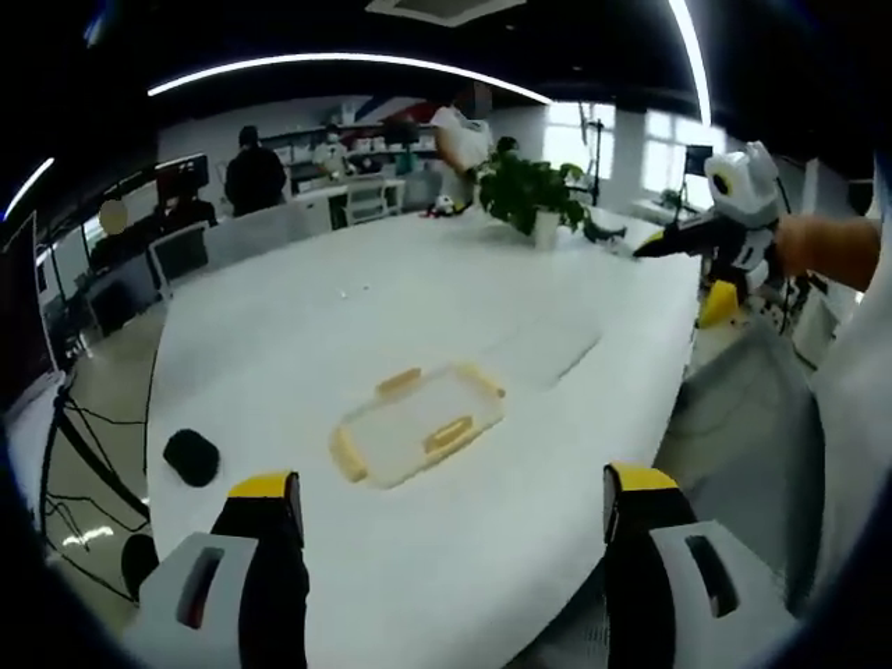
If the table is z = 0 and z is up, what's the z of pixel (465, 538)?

0.0 cm

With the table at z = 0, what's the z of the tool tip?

15.4 cm

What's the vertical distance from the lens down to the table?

26.7 cm

